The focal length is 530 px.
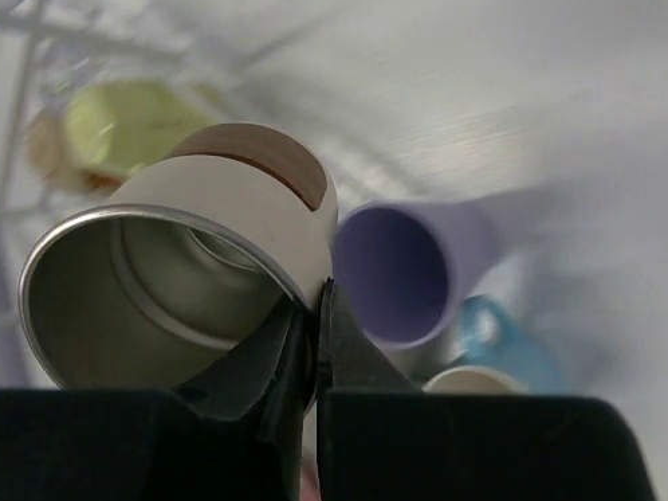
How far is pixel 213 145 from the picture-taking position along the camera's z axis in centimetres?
15.4

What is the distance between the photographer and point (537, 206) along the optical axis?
0.377m

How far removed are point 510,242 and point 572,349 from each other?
0.088 m

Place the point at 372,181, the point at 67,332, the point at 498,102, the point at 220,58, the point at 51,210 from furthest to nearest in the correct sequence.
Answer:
the point at 51,210, the point at 220,58, the point at 372,181, the point at 498,102, the point at 67,332

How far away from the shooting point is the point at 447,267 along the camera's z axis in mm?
313

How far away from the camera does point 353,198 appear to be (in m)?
0.452

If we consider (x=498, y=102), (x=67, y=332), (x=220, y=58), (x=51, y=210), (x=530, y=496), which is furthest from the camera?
(x=51, y=210)

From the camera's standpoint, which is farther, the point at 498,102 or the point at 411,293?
the point at 498,102

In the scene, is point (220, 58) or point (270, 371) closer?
point (270, 371)

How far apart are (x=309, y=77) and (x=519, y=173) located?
7.83 inches

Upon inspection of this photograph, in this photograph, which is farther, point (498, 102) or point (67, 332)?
point (498, 102)

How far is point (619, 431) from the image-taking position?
3.3 centimetres

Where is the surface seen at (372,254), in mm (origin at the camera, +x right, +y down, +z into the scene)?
(24, 2, 337)

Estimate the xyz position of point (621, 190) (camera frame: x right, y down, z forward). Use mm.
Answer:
(192, -40, 347)

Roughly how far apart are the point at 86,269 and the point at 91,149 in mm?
275

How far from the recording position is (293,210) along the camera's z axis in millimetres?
141

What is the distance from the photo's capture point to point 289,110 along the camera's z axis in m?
0.472

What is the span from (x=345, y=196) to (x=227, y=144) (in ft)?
1.001

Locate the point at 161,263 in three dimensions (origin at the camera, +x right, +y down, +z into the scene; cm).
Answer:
(-5.7, 0.4, 17.4)

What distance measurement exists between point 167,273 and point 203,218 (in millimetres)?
66

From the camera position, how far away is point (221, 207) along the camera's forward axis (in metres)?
0.123

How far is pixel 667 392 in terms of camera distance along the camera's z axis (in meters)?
0.353

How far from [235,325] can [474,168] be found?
271mm
